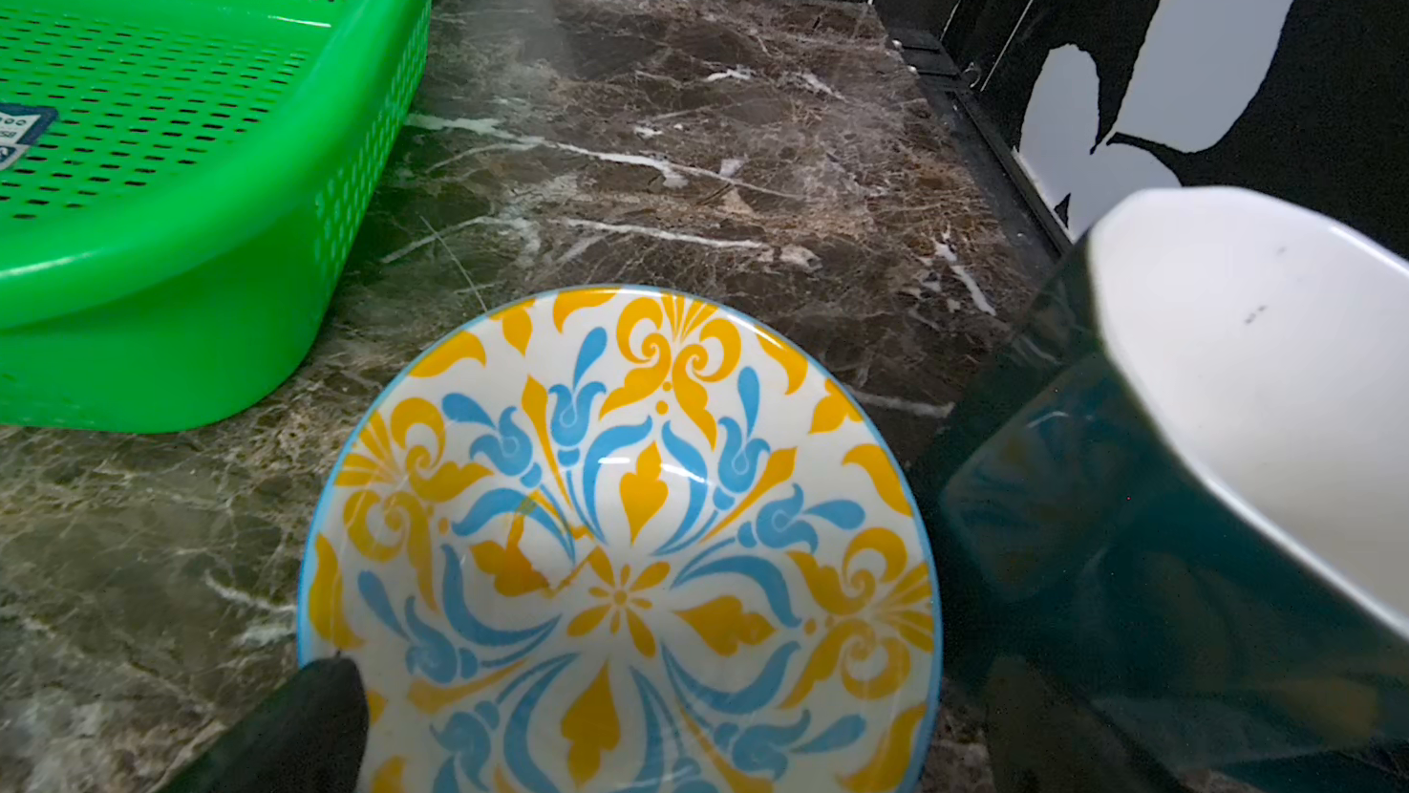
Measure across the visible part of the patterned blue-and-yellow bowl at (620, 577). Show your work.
Physical span ~ 12.0 cm
Edge pixels: (301, 580), (934, 580)
Span in the image = 934 - 301 = 633 px
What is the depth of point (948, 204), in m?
0.301
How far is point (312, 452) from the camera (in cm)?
18.4
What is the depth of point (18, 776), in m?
0.133
